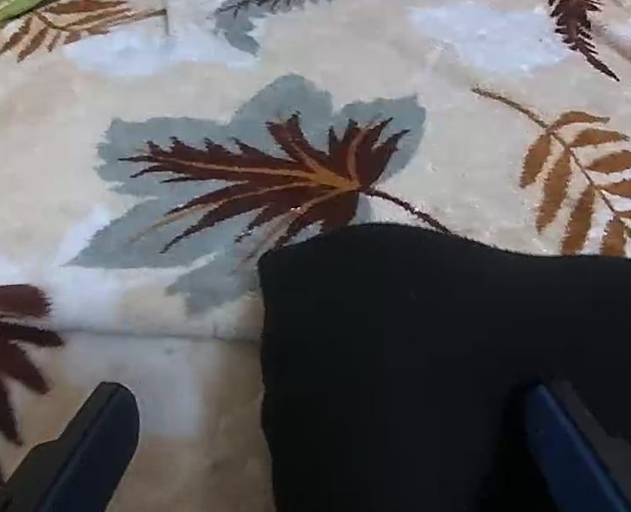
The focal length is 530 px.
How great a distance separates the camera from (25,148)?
215mm

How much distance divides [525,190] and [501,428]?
0.15m

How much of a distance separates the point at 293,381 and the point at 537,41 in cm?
29.3

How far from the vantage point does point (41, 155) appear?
0.21 meters

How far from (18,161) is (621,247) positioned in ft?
0.89

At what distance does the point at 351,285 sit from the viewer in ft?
0.41

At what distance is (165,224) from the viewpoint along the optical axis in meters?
0.20

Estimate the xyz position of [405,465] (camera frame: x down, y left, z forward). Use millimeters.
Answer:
(41, -17, 97)

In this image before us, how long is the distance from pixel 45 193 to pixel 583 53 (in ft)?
1.07

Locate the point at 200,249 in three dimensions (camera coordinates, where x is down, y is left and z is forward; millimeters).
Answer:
(-2, 42, 192)

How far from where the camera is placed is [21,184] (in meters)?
0.20

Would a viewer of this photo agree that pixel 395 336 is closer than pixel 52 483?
No

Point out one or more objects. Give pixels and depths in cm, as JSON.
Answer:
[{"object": "leaf-print blanket", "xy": [269, 157], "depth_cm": 22.4}]

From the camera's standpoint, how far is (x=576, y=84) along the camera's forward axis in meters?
0.28

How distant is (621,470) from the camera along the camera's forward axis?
73mm

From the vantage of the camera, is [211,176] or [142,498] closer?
[142,498]

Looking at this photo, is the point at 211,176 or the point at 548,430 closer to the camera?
the point at 548,430

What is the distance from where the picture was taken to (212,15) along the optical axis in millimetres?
280
